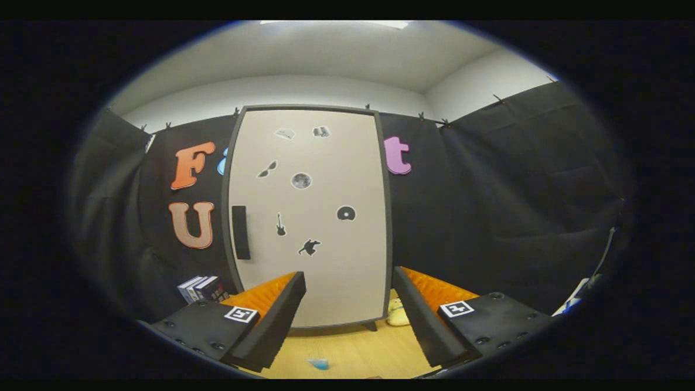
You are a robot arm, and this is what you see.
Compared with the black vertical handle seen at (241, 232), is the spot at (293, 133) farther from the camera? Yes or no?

Yes

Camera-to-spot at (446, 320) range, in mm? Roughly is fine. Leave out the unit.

65

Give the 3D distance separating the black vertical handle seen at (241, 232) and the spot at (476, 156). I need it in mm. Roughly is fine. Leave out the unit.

1297

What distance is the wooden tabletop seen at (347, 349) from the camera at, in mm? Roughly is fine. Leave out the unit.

381

